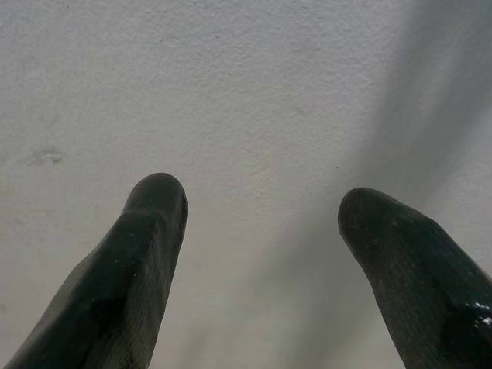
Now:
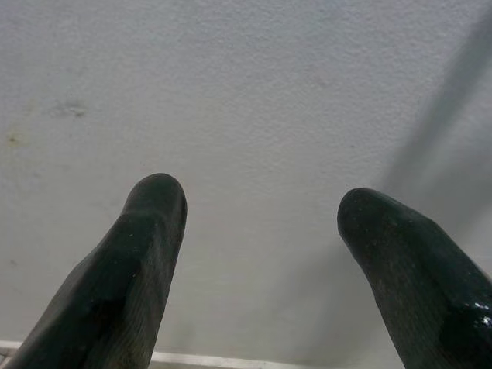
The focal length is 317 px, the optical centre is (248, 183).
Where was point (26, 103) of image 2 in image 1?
[0, 154]
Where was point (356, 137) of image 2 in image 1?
[339, 158]
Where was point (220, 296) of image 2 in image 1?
[220, 318]
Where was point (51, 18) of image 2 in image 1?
[17, 71]
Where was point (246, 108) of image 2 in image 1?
[227, 140]
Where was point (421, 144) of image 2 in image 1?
[404, 160]
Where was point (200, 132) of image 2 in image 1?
[182, 166]
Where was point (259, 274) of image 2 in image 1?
[256, 295]
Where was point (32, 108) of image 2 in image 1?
[6, 158]
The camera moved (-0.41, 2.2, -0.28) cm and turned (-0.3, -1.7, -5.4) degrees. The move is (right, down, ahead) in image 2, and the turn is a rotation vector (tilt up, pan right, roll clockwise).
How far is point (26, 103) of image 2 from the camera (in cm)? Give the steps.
In image 1: (0, 154)
Lens distortion: small
Corrected for the turn = (0, 154) rotated by (0.3, 1.7, 5.4) degrees = (18, 131)
Shift in y = 131 − 103 = 28 px
Pixels from centre = 131 − 183 = -52 px
Depth = (focal length × move down − pixels from centre × move ahead) ÷ shift = (317 × 2.2 − (-52) × (-0.28)) ÷ 28 = (697.4 − 14.56) ÷ 28 = 682.84 ÷ 28 = 24.4 cm
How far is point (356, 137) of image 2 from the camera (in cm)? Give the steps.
In image 1: (339, 158)
Lens distortion: small
Corrected for the turn = (339, 158) rotated by (0.3, 1.7, 5.4) degrees = (351, 165)
Shift in y = 165 − 137 = 28 px
Pixels from centre = 165 − 183 = -18 px
Depth = (focal length × move down − pixels from centre × move ahead) ÷ shift = (317 × 2.2 − (-18) × (-0.28)) ÷ 28 = (697.4 − 5.04) ÷ 28 = 692.36 ÷ 28 = 24.7 cm
